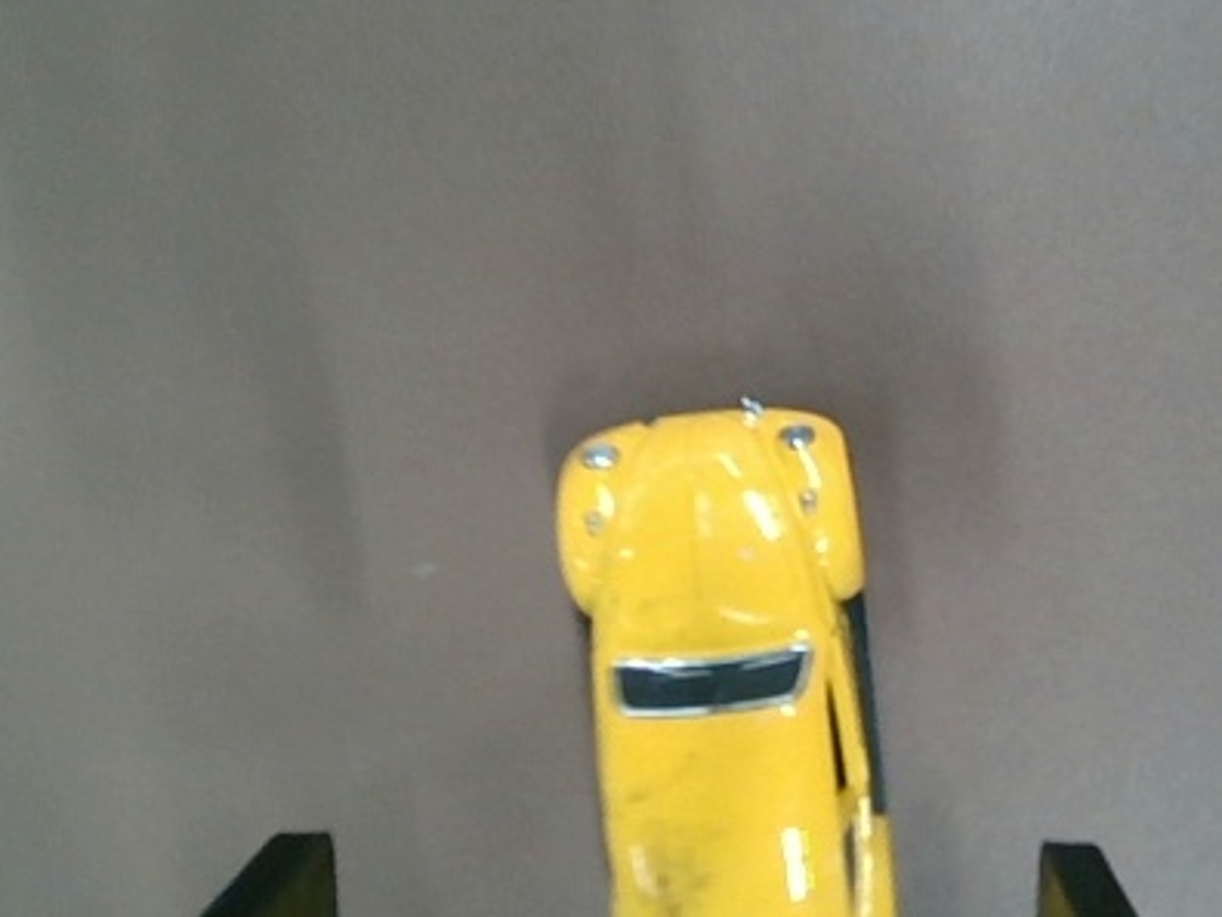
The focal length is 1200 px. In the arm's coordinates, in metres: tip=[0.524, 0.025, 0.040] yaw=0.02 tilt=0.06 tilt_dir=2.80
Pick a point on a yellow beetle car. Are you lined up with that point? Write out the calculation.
Yellow beetle car: at (723, 717)
Where the gripper would land: (707, 825)
Error right in the picture ≈ 0.002 m
Error up in the picture ≈ 0.017 m
Picture right, in the arm's axes = (cos(yaw), sin(yaw)) = (cos(0.02), sin(0.02)) = (1.000, 0.020)
Picture up, in the arm's axes = (-sin(yaw), cos(yaw)) = (-0.020, 1.000)
Move = error right × picture right + error up × picture up = 0.002 × (1.000, 0.020) + 0.017 × (-0.020, 1.000) = (0.002, 0.017) m
Target = tip + move = (0.524, 0.025) + (0.002, 0.017) = (0.526, 0.042) m
Length of the move = √(0.002² + 0.017²) = 0.017 m
Lined up (within 0.02 m)? 0.017 < 0.02, so yes
